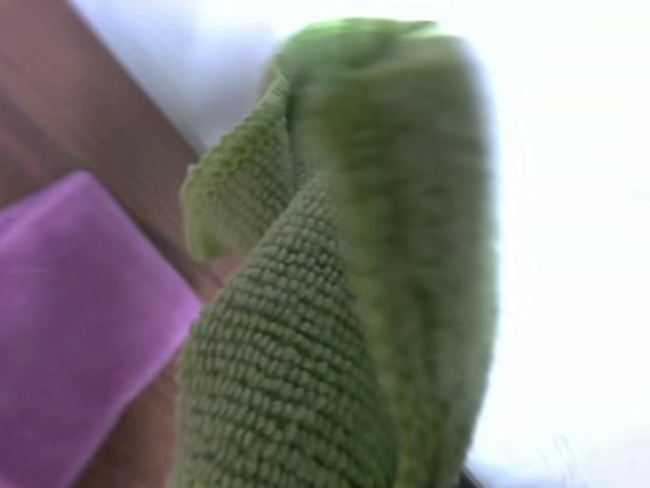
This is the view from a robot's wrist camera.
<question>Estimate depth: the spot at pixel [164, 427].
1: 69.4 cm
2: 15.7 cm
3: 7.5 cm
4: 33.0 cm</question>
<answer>4</answer>
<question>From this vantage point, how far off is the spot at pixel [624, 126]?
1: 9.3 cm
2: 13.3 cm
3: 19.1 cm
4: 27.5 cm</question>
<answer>4</answer>
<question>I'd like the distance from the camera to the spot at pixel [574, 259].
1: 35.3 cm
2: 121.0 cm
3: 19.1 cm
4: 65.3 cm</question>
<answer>1</answer>
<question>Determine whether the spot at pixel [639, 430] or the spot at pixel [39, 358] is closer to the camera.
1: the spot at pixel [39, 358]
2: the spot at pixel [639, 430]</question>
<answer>1</answer>
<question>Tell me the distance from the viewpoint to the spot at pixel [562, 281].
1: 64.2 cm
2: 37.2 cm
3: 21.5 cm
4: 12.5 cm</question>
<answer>2</answer>
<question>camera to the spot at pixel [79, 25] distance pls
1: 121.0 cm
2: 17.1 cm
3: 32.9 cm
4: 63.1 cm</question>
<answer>3</answer>
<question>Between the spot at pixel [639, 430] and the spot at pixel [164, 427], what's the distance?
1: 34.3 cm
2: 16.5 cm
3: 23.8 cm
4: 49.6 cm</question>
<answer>4</answer>
